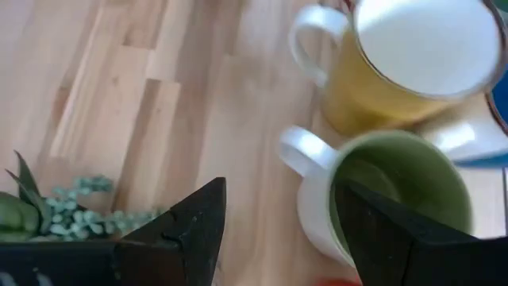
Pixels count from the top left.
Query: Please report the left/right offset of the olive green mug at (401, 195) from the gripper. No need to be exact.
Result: About 12 centimeters to the right.
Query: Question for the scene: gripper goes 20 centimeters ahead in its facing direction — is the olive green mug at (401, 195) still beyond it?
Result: no
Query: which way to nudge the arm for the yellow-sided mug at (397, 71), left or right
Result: I'd say right.
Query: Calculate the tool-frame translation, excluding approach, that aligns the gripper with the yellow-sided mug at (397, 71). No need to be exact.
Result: Go 7 centimeters to the right and 4 centimeters up.
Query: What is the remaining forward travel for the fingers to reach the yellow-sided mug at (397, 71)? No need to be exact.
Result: 6 centimeters from the fingertips.
